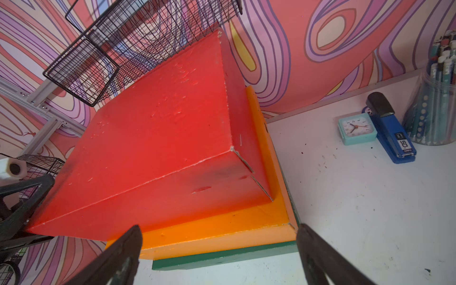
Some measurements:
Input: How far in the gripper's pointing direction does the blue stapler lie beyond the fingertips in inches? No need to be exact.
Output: Around 10 in to go.
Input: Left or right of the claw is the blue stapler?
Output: Right for the blue stapler.
